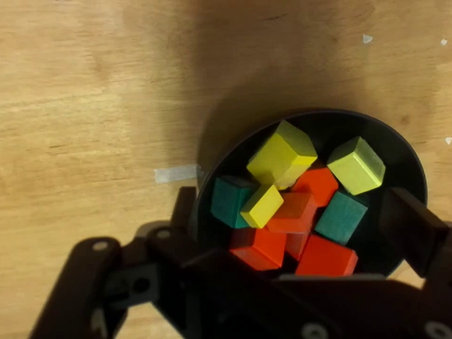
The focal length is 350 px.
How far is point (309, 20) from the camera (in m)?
0.256
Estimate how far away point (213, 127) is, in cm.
28.3
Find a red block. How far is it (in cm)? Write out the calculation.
Location: (328, 260)
Edge pixels: (302, 253), (352, 272)
Size in the image = √((352 − 302)² + (272 − 253)²) = 53 px
Actual size ≈ 4.2 cm
Distance = focal length × actual size ÷ size in the image = 350 × 4.2 ÷ 53 = 27.7 cm
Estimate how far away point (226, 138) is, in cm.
28.8
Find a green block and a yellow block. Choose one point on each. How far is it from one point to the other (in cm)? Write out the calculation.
Green block: pixel (345, 211), depth ≈ 27.9 cm
Yellow block: pixel (261, 206), depth ≈ 25.1 cm
Gap across the image ≈ 7.1 cm
Depth gap = 27.9 − 25.1 = 2.8 cm
Straight-line distance = √(gap across the image² + depth gap²) = √(7.1² + 2.8²) = 7.6 cm
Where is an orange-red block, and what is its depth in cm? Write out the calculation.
Location: (291, 220)
Edge pixels: (291, 232), (292, 192)
Size in the image = √((292 − 291)² + (232 − 192)²) = 40 px
Actual size ≈ 3.1 cm
Distance = focal length × actual size ÷ size in the image = 350 × 3.1 ÷ 40 = 27.1 cm
